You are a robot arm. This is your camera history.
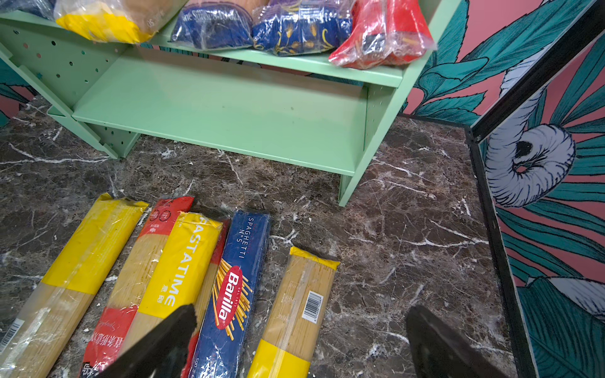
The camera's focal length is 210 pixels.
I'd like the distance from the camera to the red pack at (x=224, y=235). 37.9cm.
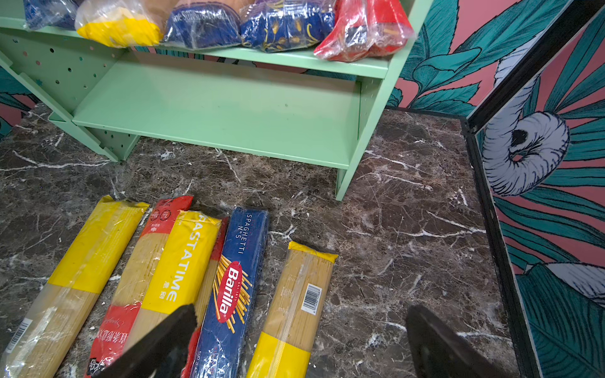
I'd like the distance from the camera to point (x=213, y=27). 18.5cm.
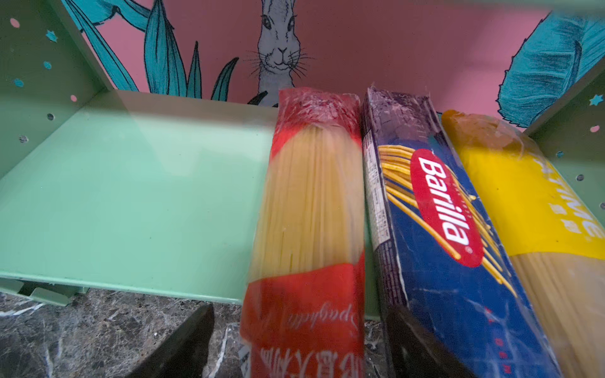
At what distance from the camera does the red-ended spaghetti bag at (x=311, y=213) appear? 12.3cm.
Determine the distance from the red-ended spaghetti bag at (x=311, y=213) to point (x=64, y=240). 17.2cm.
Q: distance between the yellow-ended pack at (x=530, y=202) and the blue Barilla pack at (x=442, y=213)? 8.8cm.
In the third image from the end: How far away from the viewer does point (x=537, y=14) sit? 39.0cm.
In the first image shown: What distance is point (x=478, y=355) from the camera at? 6.3cm.
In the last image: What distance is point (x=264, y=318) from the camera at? 9.5cm.
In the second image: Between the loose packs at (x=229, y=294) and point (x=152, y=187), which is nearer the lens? The loose packs at (x=229, y=294).
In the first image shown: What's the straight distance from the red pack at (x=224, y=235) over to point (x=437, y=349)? 35.9cm.
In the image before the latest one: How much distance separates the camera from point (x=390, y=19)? 15.7cm.
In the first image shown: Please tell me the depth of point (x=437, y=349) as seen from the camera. 7.0cm.
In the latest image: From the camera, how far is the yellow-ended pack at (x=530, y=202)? 15.3cm.
